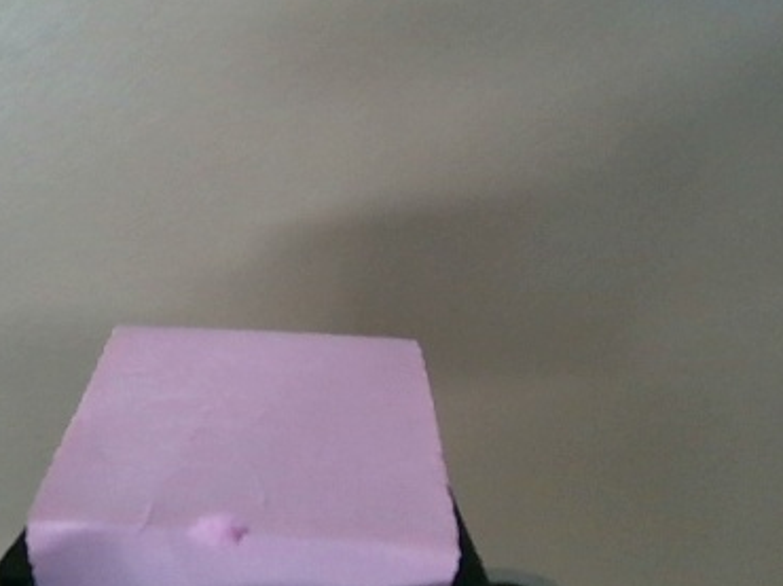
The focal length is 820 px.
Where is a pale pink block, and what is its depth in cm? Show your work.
Position in the image: (244, 536)
Edges: (28, 529), (456, 529)
Span in the image = 456 − 28 = 428 px
Physical span ≈ 6.2 cm
Distance = focal length × physical span / span in the image = 820 × 6.2 / 428 = 11.9 cm
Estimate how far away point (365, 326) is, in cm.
29.1
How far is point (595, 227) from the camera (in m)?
0.287
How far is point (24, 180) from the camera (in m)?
0.270
